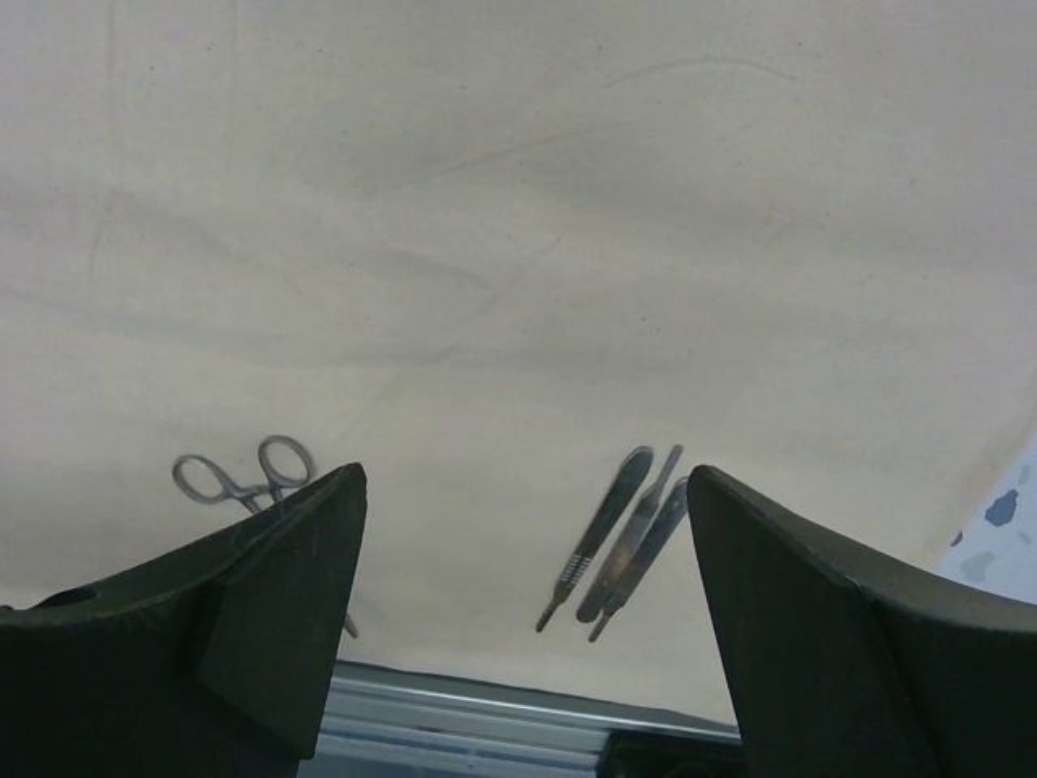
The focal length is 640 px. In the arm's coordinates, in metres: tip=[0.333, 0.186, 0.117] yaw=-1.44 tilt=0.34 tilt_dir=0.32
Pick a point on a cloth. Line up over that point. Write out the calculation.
Cloth: pixel (480, 250)
Spot straight below the gripper: (546, 303)
Gap right in the image ≈ -0.024 m
Gap up in the image ≈ 0.020 m
Image right, in the arm's axes = (cos(yaw), sin(yaw)) = (cos(-1.44), sin(-1.44)) = (0.130, -0.991)
Image up, in the arm's axes = (-sin(yaw), cos(yaw)) = (0.991, 0.130)
Move = gap right × image right + gap up × image up = -0.024 × (0.130, -0.991) + 0.020 × (0.991, 0.130) = (0.017, 0.026) m
Goal = tip + move = (0.333, 0.186) + (0.017, 0.026) = (0.350, 0.212) m
Distance to move = √(0.017² + 0.026²) = 0.031 m
Already lined up (within 0.02 m)? 0.031 ≥ 0.02, so no
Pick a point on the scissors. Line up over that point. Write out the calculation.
Scissors: pixel (279, 482)
Spot straight below the gripper: (546, 303)
Gap right in the image ≈ -0.124 m
Gap up in the image ≈ -0.094 m
Image right, in the arm's axes = (cos(yaw), sin(yaw)) = (cos(-1.44), sin(-1.44)) = (0.130, -0.991)
Image up, in the arm's axes = (-sin(yaw), cos(yaw)) = (0.991, 0.130)
Move = gap right × image right + gap up × image up = -0.124 × (0.130, -0.991) + (-0.094) × (0.991, 0.130) = (-0.109, 0.111) m
Goal = tip + move = (0.333, 0.186) + (-0.109, 0.111) = (0.224, 0.297) m
Distance to move = √((-0.109)² + 0.111²) = 0.156 m
Already lined up (within 0.02 m)? 0.156 ≥ 0.02, so no
